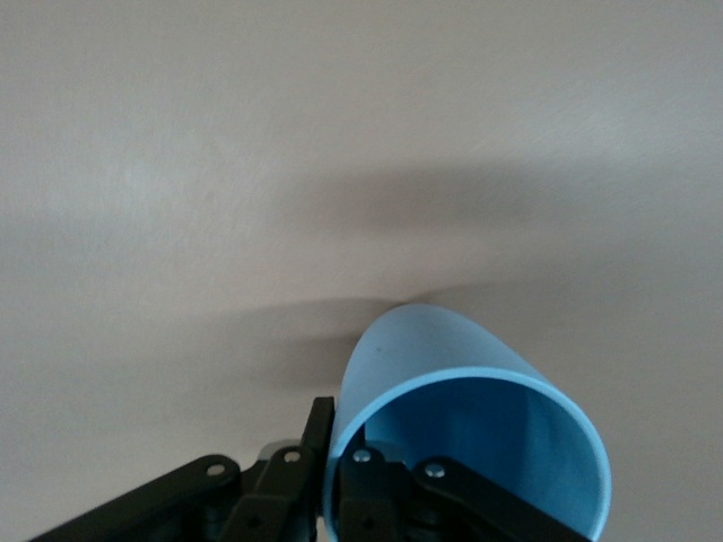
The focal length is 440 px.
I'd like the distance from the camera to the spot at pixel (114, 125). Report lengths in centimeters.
about 19.9 centimeters
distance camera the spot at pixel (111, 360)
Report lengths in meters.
about 0.219 meters
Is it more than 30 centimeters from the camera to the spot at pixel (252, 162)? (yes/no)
no
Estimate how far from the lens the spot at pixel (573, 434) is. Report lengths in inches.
about 5.4 inches
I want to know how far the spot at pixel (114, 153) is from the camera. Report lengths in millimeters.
about 201 millimeters
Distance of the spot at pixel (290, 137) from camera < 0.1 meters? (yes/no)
no
